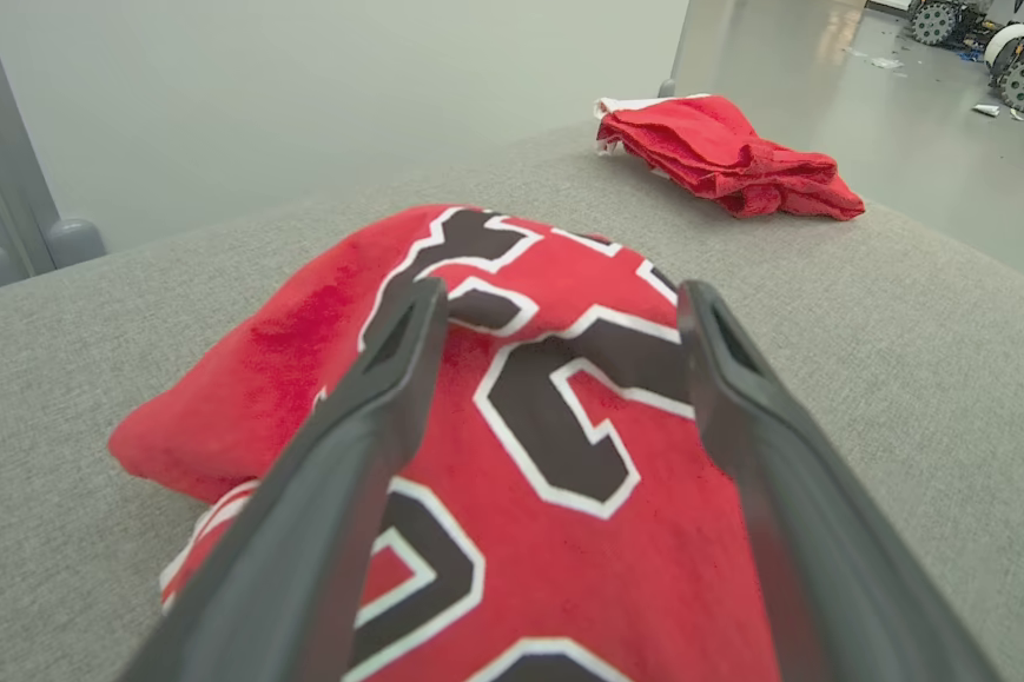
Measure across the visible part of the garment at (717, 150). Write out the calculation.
Real size: about 18.7 cm
Endpoints: (628, 101), (841, 219)
Apparent size = sqrt((841 - 628)^2 + (219 - 101)^2) = 244 px
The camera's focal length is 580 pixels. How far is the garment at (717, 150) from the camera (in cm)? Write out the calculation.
Distance = focal length * real size / apparent size = 580 * 18.7 / 244 = 44.5 cm
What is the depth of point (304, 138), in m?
0.648
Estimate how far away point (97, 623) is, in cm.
15.7
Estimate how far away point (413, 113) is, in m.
0.735
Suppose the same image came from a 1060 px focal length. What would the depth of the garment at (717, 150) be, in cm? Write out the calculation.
Distance = focal length * real size / apparent size = 1060 * 18.7 / 244 = 81.2 cm
